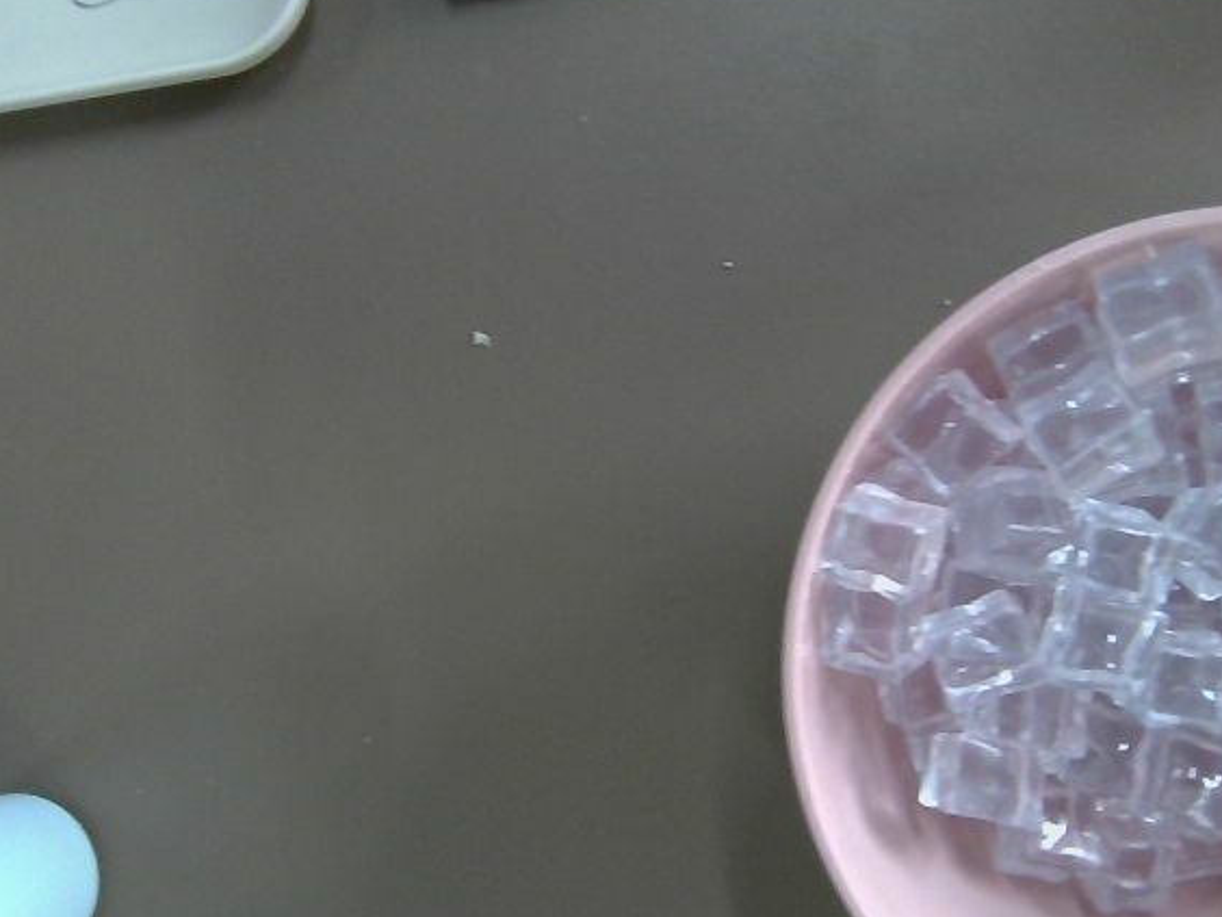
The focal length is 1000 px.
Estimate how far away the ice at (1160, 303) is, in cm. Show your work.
Actual size ≈ 2.7 cm
Edge pixels: (1146, 263), (1187, 373)
Apparent size = √((1187 - 1146)² + (373 - 263)²) = 117 px
Distance = focal length · actual size / apparent size = 1000 · 2.7 / 117 = 23.1 cm
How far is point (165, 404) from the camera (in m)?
0.341
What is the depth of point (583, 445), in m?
0.327
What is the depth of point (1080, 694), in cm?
25.6
